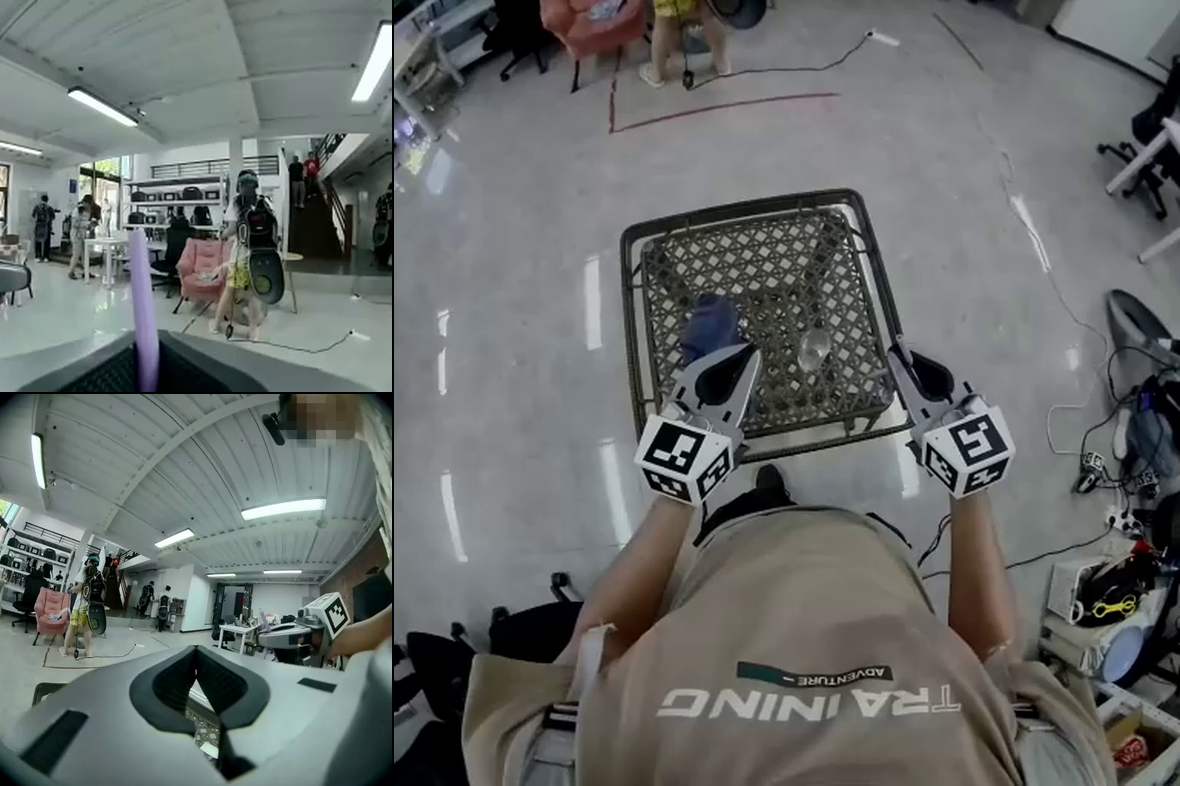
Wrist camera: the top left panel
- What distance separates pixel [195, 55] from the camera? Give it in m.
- 2.29 metres
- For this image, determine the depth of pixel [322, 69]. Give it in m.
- 2.17 metres
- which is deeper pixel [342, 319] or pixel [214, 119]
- pixel [214, 119]
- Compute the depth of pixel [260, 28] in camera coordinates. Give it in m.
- 1.90 metres
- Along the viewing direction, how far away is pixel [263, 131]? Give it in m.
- 3.97 metres
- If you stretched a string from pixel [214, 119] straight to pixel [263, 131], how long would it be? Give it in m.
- 0.89 metres
